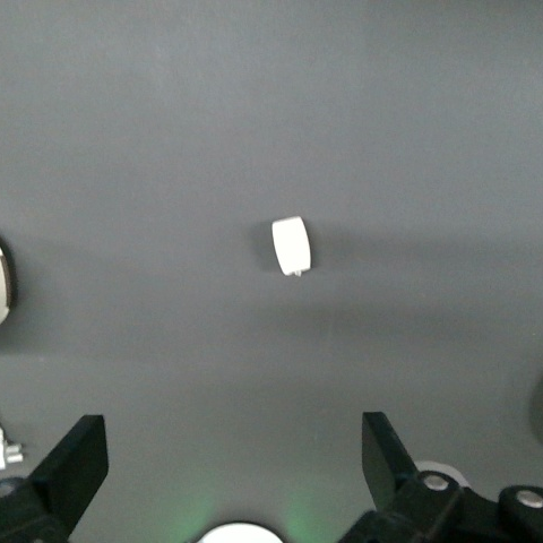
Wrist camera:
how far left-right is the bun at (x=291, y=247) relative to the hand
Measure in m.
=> right: 0.041
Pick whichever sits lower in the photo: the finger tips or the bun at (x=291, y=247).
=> the finger tips
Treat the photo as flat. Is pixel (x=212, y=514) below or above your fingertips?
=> below
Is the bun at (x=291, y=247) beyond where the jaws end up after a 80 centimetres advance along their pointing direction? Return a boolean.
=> false
